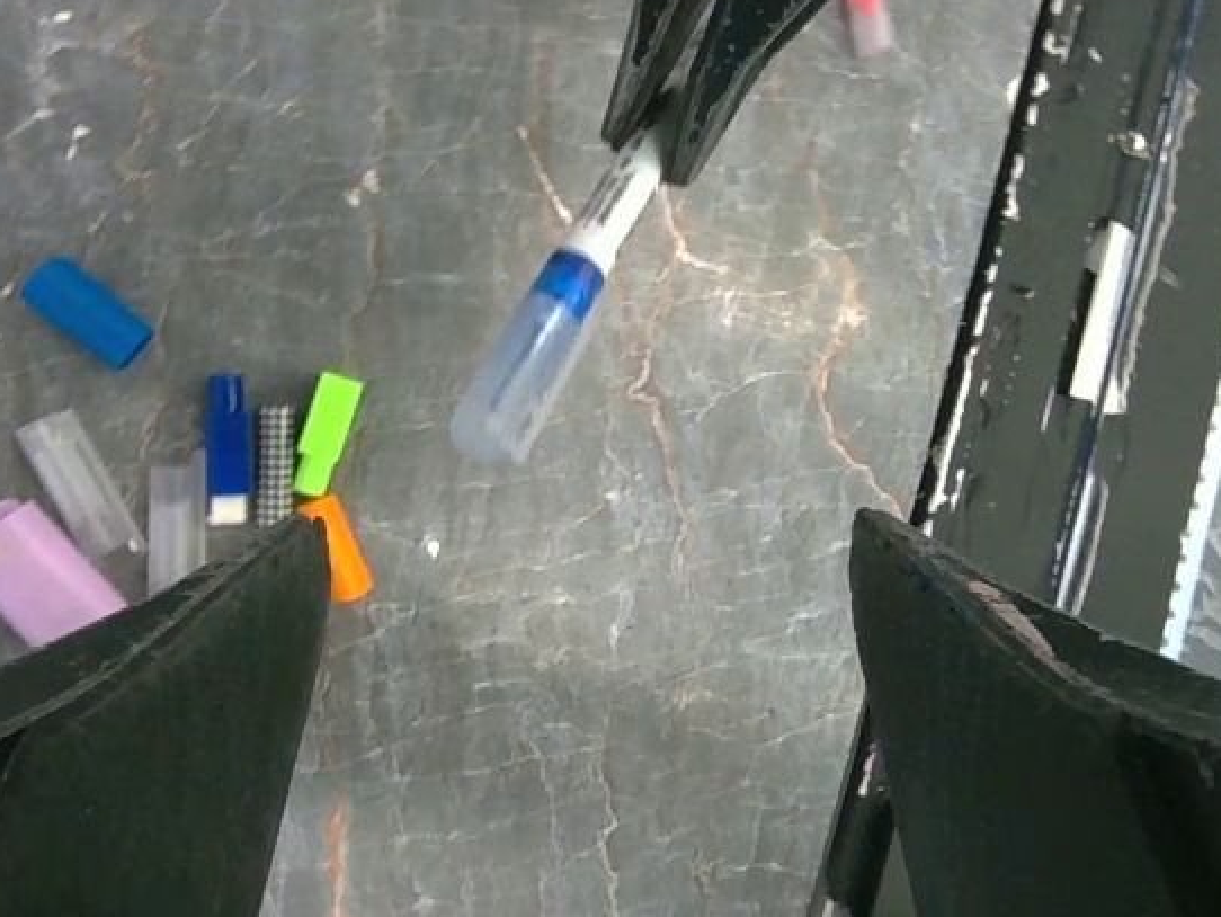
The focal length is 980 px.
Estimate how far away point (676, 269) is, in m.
0.317
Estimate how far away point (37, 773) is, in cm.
7.1
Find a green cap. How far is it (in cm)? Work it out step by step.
Pixel: (334, 402)
Edges: (304, 494), (344, 376)
Apparent size = sqrt((344 - 304)^2 + (494 - 376)^2) = 125 px
Actual size: about 3.5 cm
Distance = focal length * actual size / apparent size = 980 * 3.5 / 125 = 27.4 cm
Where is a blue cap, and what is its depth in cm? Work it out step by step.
Pixel: (61, 294)
Edges: (34, 270), (138, 353)
Apparent size = sqrt((138 - 34)^2 + (353 - 270)^2) = 133 px
Actual size: about 3.3 cm
Distance = focal length * actual size / apparent size = 980 * 3.3 / 133 = 24.3 cm
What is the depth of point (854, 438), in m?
0.337
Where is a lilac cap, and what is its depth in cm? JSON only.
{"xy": [23, 564], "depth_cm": 24.6}
